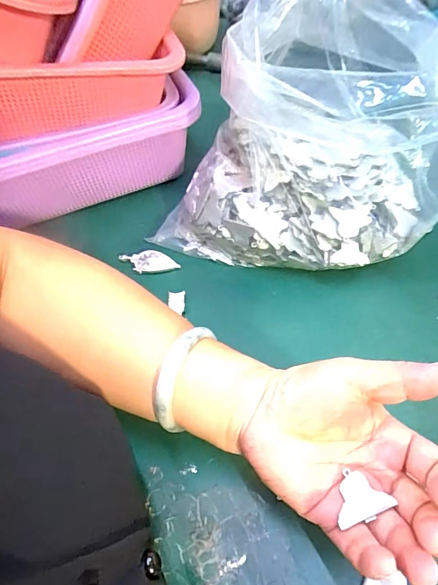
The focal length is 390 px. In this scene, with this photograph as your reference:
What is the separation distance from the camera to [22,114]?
0.364 metres

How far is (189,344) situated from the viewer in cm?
23.7

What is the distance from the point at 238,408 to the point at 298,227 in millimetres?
183

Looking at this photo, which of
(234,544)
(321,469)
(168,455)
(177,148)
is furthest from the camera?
(177,148)

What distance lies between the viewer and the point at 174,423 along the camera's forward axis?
0.235 m

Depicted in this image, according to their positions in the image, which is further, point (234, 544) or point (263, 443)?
point (234, 544)

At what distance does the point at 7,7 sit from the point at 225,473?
0.343 meters

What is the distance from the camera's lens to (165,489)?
0.875 feet

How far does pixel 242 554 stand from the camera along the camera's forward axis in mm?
236

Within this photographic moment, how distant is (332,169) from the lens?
0.329m

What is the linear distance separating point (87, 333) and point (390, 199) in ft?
0.890

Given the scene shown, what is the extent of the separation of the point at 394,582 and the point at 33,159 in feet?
1.376

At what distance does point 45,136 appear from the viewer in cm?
38.1

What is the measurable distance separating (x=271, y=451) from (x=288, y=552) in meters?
0.084

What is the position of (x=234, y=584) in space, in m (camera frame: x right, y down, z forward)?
(0.010, 0.178, 0.226)

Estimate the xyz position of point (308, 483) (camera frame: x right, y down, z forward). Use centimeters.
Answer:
(4.8, 10.2, 19.8)

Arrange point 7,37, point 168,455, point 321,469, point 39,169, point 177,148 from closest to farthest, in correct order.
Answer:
point 321,469, point 168,455, point 7,37, point 39,169, point 177,148

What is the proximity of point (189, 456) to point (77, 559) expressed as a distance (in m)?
0.147

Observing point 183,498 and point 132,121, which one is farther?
point 132,121

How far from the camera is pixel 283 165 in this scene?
347mm

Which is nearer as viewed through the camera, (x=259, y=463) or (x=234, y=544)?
(x=259, y=463)

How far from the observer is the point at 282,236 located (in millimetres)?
340

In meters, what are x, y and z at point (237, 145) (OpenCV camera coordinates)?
(0.019, -0.137, 0.386)
